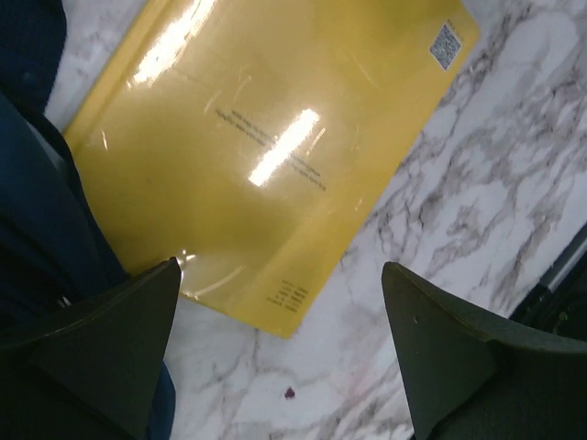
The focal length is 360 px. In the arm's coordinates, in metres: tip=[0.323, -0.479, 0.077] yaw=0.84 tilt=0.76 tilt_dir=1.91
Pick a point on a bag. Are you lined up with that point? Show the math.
Bag: at (37, 220)
Going straight down, the gripper lands at: (250, 244)
Gap right in the image ≈ -0.081 m
Gap up in the image ≈ 0.028 m
Image right, in the arm's axes = (cos(yaw), sin(yaw)) = (cos(0.84), sin(0.84)) = (0.667, 0.745)
Image up, in the arm's axes = (-sin(yaw), cos(yaw)) = (-0.745, 0.667)
Move = gap right × image right + gap up × image up = -0.081 × (0.667, 0.745) + 0.028 × (-0.745, 0.667) = (-0.075, -0.042) m
Target = tip + move = (0.323, -0.479) + (-0.075, -0.042) = (0.248, -0.521) m
Length of the move = √((-0.075)² + (-0.042)²) = 0.086 m
Lined up (within 0.02 m)? 0.086 ≥ 0.02, so no
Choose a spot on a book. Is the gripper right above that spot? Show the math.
Book: at (275, 128)
Going straight down, the gripper lands at: (250, 244)
Gap right in the image ≈ 0.014 m
Gap up in the image ≈ 0.058 m
Image right, in the arm's axes = (cos(yaw), sin(yaw)) = (cos(0.84), sin(0.84)) = (0.667, 0.745)
Image up, in the arm's axes = (-sin(yaw), cos(yaw)) = (-0.745, 0.667)
Move = gap right × image right + gap up × image up = 0.014 × (0.667, 0.745) + 0.058 × (-0.745, 0.667) = (-0.034, 0.049) m
Target = tip + move = (0.323, -0.479) + (-0.034, 0.049) = (0.289, -0.430) m
Length of the move = √((-0.034)² + 0.049²) = 0.060 m
Lined up (within 0.02 m)? 0.060 ≥ 0.02, so no
